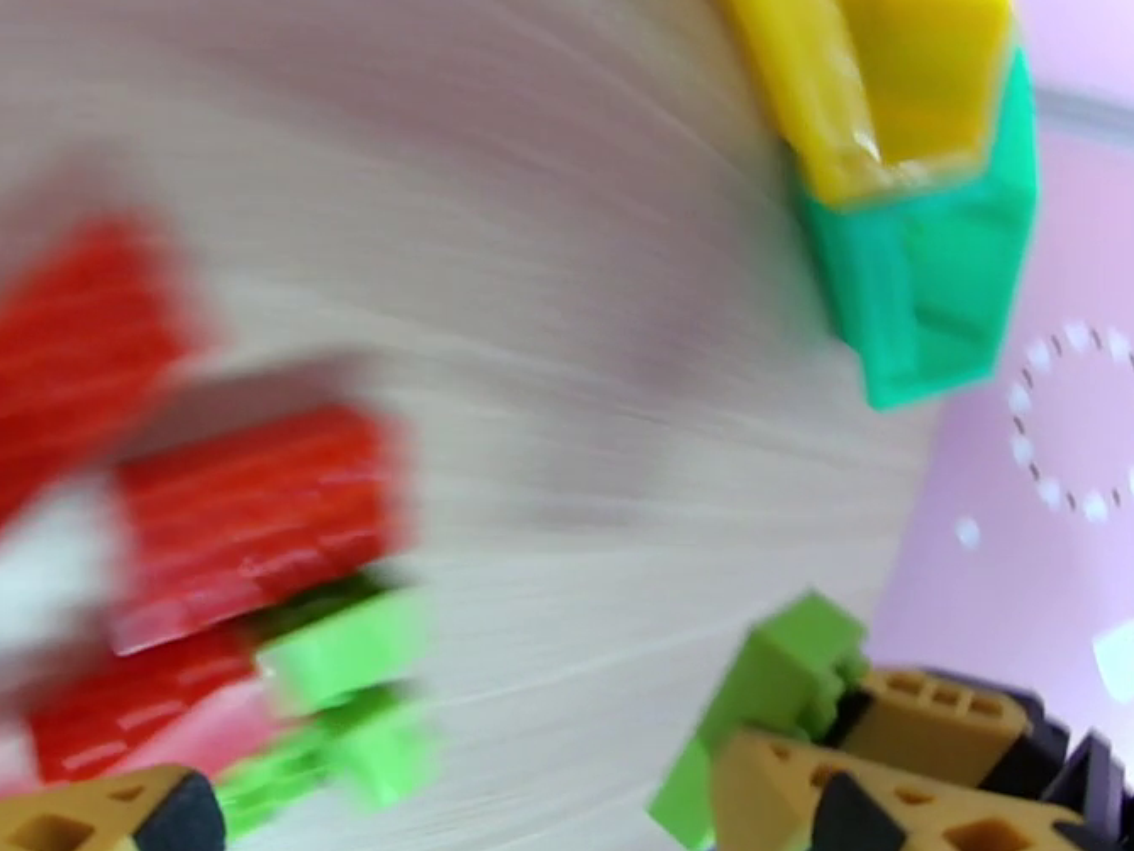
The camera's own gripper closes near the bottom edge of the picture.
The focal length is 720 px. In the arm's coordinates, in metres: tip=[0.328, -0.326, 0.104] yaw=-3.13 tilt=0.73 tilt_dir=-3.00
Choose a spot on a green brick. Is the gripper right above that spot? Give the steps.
Green brick: at (348, 634)
Where the gripper would land: (308, 623)
Gap right in the picture ≈ 0.008 m
Gap up in the picture ≈ -0.005 m
Picture right, in the arm's axes = (cos(yaw), sin(yaw)) = (cos(-3.13), sin(-3.13)) = (-1.000, -0.012)
Picture up, in the arm's axes = (-sin(yaw), cos(yaw)) = (0.012, -1.000)
Move = gap right × picture right + gap up × picture up = 0.008 × (-1.000, -0.012) + (-0.005) × (0.012, -1.000) = (-0.008, 0.005) m
New position = tip + move = (0.328, -0.326) + (-0.008, 0.005) = (0.320, -0.321) m
Length of the move = √((-0.008)² + 0.005²) = 0.009 m
Lined up (within 0.02 m)? 0.009 < 0.02, so yes
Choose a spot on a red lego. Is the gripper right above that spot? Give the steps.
Red lego: at (255, 516)
Where the gripper would land: (308, 623)
Gap right in the picture ≈ -0.005 m
Gap up in the picture ≈ 0.022 m
Picture right, in the arm's axes = (cos(yaw), sin(yaw)) = (cos(-3.13), sin(-3.13)) = (-1.000, -0.012)
Picture up, in the arm's axes = (-sin(yaw), cos(yaw)) = (0.012, -1.000)
Move = gap right × picture right + gap up × picture up = -0.005 × (-1.000, -0.012) + 0.022 × (0.012, -1.000) = (0.005, -0.022) m
New position = tip + move = (0.328, -0.326) + (0.005, -0.022) = (0.333, -0.348) m
Length of the move = √(0.005² + (-0.022)²) = 0.023 m
Lined up (within 0.02 m)? 0.023 ≥ 0.02, so no
